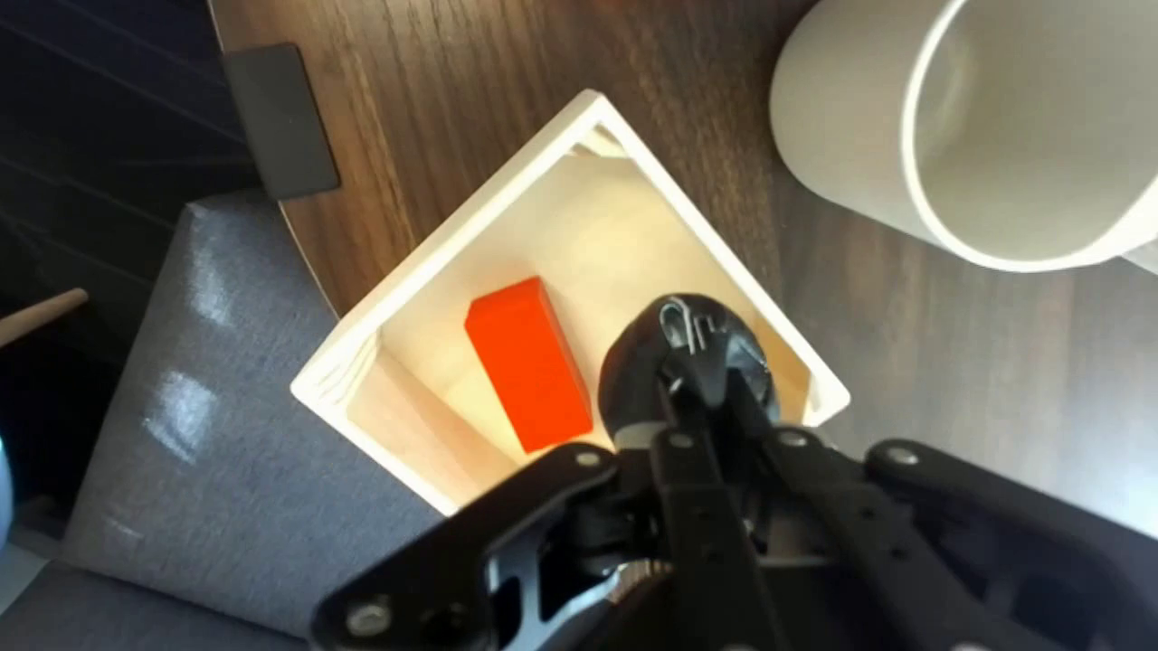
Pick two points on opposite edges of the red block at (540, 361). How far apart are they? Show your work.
Real size ≈ 3.2 cm
Endpoints: (491, 382), (569, 349)
Size in pixels = sqrt((569 - 491)^2 + (382 - 349)^2) = 85 px
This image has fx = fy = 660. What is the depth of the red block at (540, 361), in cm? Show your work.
Depth = focal length * real size / size in pixels = 660 * 3.2 / 85 = 24.8 cm
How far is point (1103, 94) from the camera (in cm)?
17.9
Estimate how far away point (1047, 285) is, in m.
0.281
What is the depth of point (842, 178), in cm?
19.4
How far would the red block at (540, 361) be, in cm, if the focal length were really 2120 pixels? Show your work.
Depth = focal length * real size / size in pixels = 2120 * 3.2 / 85 = 79.8 cm
